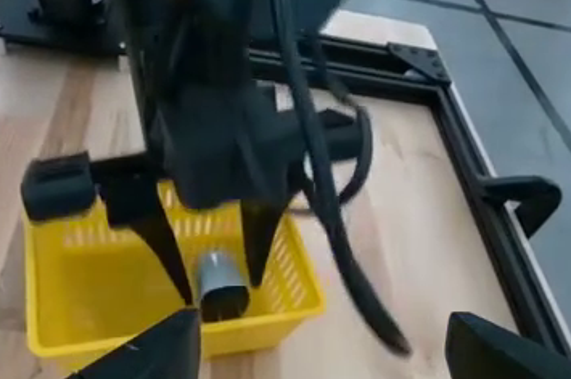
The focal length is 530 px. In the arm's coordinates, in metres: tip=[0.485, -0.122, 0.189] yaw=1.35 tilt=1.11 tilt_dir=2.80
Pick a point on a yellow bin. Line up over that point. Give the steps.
Yellow bin: at (102, 291)
Spot straight below the gripper: below the picture
Offset right in the picture ≈ -0.077 m
Offset up in the picture ≈ 0.138 m
Picture right, in the arm's axes = (cos(yaw), sin(yaw)) = (cos(1.35), sin(1.35)) = (0.219, 0.976)
Picture up, in the arm's axes = (-sin(yaw), cos(yaw)) = (-0.976, 0.219)
Move = offset right × picture right + offset up × picture up = -0.077 × (0.219, 0.976) + 0.138 × (-0.976, 0.219) = (-0.152, -0.045) m
Goal = tip + move = (0.485, -0.122) + (-0.152, -0.045) = (0.333, -0.167) m
Distance to move = √((-0.152)² + (-0.045)²) = 0.159 m
Already lined up (within 0.02 m)? 0.159 ≥ 0.02, so no
